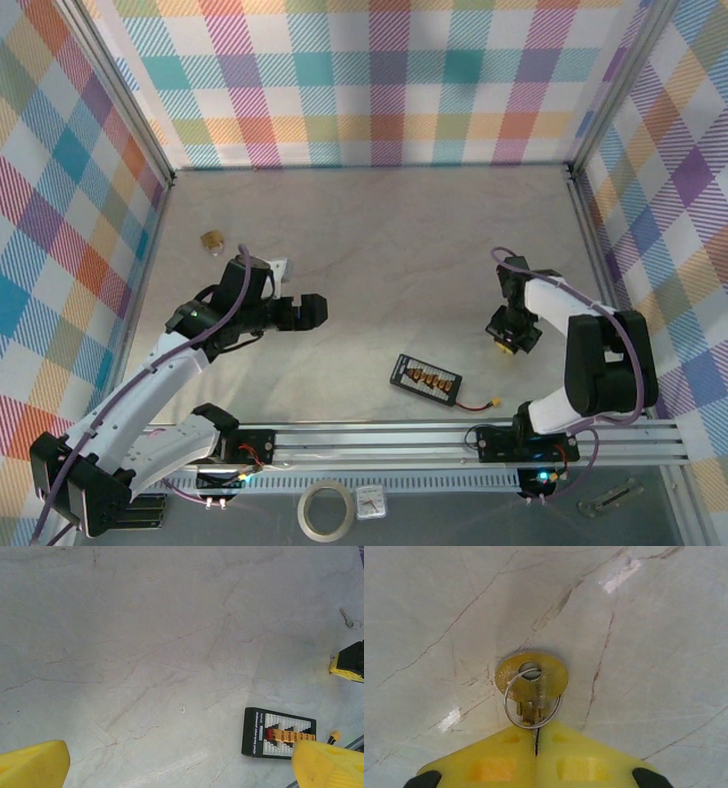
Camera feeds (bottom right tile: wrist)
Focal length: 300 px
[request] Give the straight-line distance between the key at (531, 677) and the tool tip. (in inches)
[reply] Around 0.9in to the key at (531, 677).
